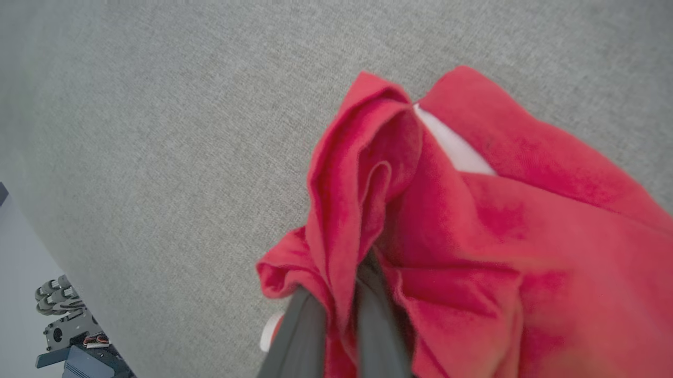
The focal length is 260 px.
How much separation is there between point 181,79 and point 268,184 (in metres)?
0.090

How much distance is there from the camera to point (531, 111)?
0.362ft

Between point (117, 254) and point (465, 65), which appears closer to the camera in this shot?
point (465, 65)

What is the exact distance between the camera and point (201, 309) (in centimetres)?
14.1

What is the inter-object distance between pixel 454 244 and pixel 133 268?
0.185 meters

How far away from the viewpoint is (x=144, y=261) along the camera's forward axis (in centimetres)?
15.5

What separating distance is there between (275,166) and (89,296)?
0.572 feet

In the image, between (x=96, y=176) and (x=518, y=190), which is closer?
(x=518, y=190)

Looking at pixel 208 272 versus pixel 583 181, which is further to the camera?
pixel 208 272

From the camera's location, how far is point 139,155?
0.158 meters

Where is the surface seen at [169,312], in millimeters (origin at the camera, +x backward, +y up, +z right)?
(-149, -73, -98)

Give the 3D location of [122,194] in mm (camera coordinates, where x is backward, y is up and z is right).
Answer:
(-162, -4, -137)

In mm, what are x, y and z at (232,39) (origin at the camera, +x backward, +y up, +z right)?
(-150, 87, -61)

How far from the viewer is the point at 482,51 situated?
11.8 cm

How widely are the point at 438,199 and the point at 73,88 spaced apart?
0.865 feet

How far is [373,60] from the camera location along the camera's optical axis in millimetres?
128

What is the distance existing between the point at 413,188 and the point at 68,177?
24.4 centimetres

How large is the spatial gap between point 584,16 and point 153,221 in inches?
9.86

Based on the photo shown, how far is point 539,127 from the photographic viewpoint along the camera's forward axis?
0.100 meters

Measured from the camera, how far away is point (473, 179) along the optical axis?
10.5 cm

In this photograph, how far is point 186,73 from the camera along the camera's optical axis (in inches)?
6.07
